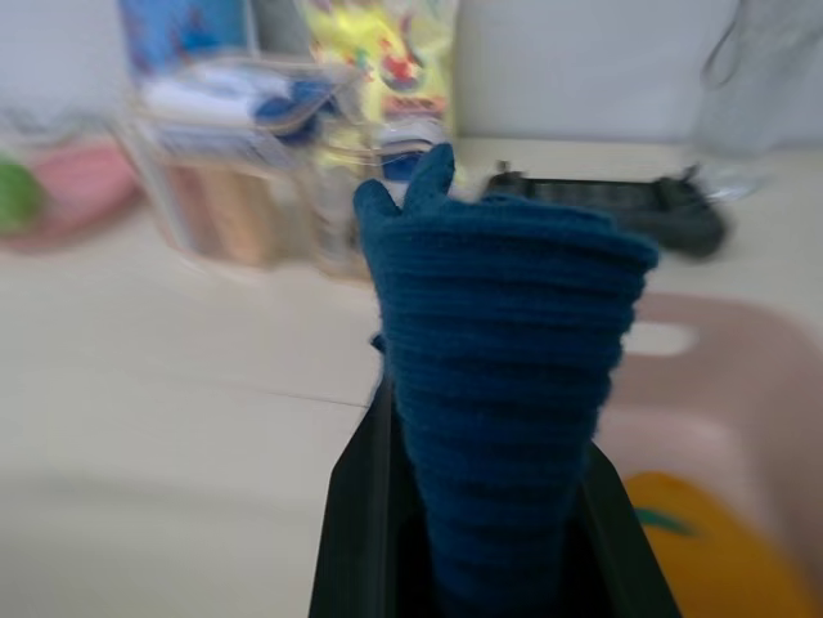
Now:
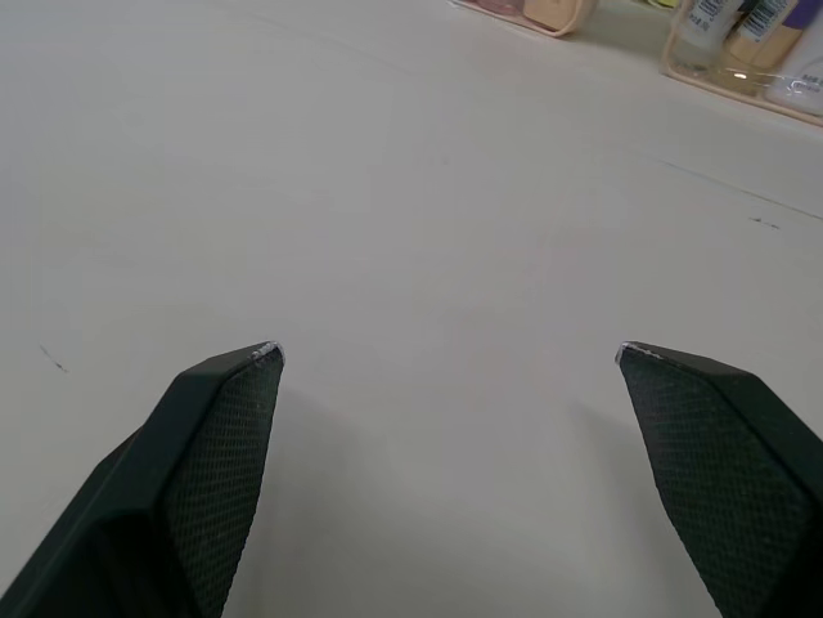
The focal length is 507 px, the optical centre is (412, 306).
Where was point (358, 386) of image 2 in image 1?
out of view
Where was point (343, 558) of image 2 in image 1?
out of view
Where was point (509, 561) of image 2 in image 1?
out of view
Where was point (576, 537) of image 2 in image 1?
out of view
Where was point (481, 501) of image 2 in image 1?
out of view
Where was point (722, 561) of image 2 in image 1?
on the gripper
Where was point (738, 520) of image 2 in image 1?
on the gripper
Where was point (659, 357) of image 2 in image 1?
on the gripper
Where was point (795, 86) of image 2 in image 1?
hidden
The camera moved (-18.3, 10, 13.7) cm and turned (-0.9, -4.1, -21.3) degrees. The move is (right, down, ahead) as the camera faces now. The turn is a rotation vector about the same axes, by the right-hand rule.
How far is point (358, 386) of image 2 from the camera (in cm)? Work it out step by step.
Same point in image 1: out of view, so can't triangulate
Depth ≈ 12.1 cm
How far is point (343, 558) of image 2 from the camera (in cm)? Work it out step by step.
Same point in image 1: out of view, so can't triangulate
Depth ≈ 9.2 cm
